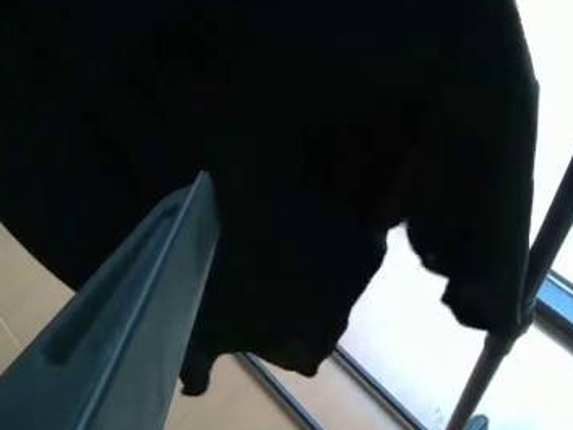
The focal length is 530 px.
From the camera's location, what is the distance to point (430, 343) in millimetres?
1206

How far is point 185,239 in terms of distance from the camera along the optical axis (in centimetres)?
12.6

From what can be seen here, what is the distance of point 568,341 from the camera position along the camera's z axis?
3.797 feet

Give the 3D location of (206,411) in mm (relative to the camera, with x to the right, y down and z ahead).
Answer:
(-167, 429, 1171)

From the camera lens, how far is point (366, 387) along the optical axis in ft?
3.803

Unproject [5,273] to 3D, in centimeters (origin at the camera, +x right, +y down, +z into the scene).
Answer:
(-68.1, 14.6, 140.8)

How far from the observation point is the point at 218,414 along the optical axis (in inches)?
45.81

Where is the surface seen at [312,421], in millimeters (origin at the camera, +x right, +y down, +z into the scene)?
(60, 443, 1118)

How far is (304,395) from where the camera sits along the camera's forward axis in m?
1.170

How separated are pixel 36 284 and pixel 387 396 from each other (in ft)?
2.926

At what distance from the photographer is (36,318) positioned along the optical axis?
1.329 metres

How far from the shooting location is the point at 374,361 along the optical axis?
120.3cm

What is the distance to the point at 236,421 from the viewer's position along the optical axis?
3.770 ft
